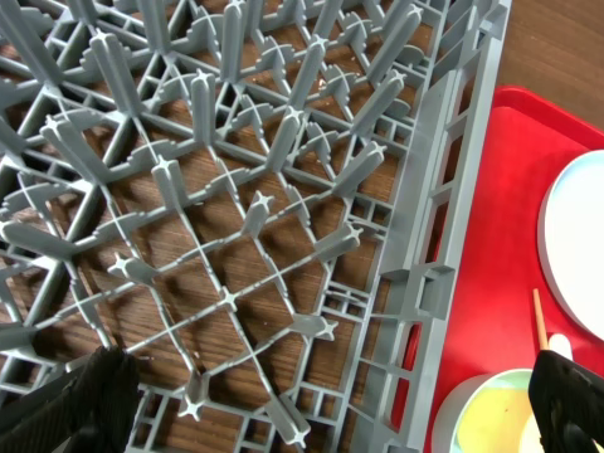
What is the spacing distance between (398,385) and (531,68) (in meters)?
0.343

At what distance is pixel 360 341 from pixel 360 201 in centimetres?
10.4

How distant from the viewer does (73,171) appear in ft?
0.914

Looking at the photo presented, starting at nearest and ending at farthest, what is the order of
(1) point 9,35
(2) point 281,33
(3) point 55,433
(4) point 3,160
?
(3) point 55,433, (1) point 9,35, (4) point 3,160, (2) point 281,33

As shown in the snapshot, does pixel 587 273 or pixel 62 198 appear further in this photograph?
pixel 587 273

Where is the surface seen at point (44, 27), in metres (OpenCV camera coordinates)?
(-0.170, -0.132, 0.282)

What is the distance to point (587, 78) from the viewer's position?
40.5 cm

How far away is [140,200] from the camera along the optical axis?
28.9 centimetres

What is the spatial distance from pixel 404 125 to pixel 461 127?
61 mm

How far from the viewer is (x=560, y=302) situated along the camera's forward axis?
0.335 m

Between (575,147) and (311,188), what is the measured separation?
0.274m

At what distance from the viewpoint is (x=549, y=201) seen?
343 millimetres

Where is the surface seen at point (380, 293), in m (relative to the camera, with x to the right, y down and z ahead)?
(0.059, 0.050, 0.300)

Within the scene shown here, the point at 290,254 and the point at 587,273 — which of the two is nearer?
the point at 290,254

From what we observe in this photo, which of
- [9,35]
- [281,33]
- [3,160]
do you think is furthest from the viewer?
[281,33]

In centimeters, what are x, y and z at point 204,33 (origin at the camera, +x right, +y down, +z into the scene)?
(-7.0, -14.0, 30.1)

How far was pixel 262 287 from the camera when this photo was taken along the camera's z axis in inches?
11.58

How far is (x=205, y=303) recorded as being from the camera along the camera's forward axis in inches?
11.24

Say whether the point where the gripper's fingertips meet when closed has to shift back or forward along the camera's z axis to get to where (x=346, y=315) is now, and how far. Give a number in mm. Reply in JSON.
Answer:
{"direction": "forward", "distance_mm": 196}

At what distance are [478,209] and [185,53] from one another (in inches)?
10.53

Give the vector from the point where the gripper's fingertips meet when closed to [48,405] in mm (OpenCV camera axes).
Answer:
(-49, -4, -24)

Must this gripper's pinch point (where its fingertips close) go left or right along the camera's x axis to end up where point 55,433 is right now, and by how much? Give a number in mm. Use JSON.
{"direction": "left", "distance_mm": 49}

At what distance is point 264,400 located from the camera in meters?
0.279

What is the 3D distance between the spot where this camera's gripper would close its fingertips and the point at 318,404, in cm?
20.1

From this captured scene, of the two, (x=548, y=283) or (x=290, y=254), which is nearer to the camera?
(x=290, y=254)

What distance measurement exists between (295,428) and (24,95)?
269mm

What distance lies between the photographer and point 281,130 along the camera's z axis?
0.768ft
